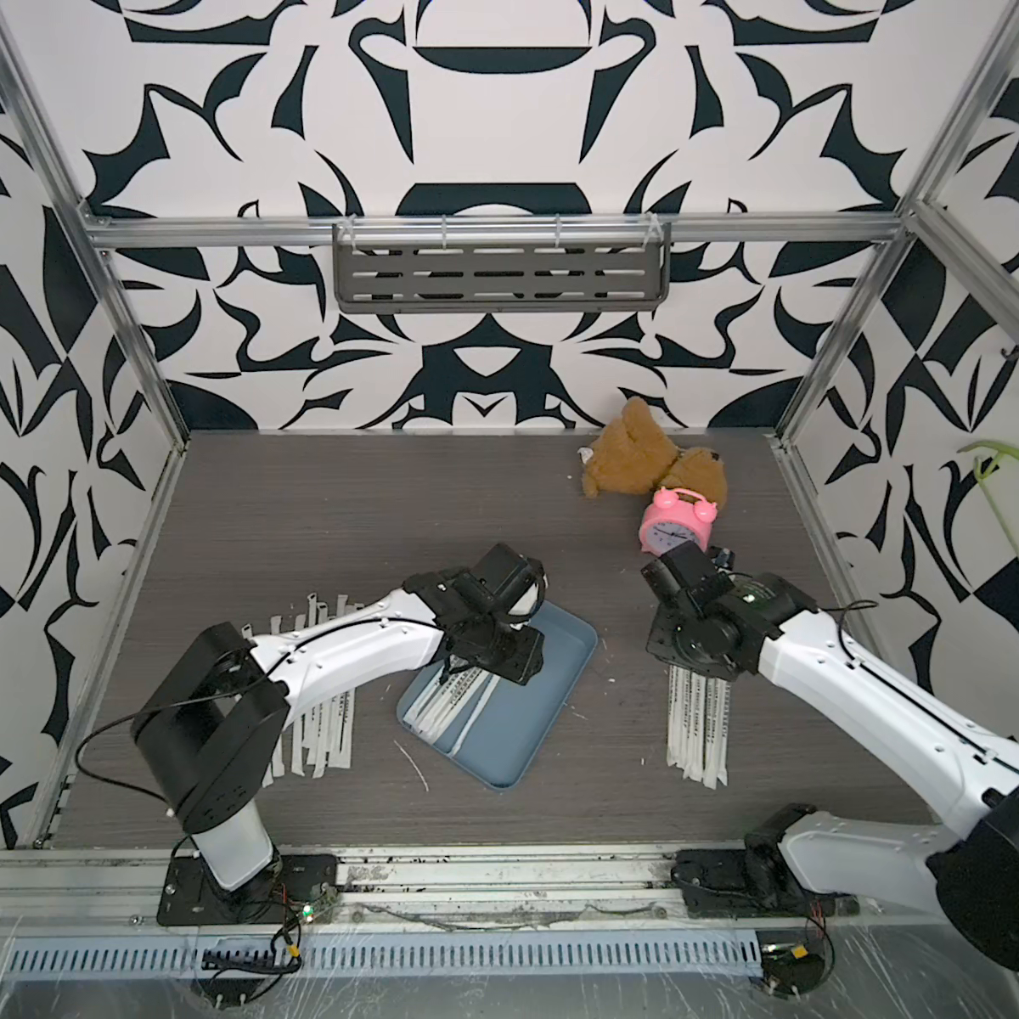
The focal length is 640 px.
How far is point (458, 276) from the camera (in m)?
0.957
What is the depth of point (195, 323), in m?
1.086
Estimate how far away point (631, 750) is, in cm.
86.9
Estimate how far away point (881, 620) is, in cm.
103.2
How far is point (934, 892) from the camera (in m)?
0.485
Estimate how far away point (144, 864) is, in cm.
78.3
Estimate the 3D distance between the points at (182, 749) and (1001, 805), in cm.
54.9
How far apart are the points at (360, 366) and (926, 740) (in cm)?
96.2
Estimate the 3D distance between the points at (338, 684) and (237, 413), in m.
0.849
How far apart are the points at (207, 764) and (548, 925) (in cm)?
50.1
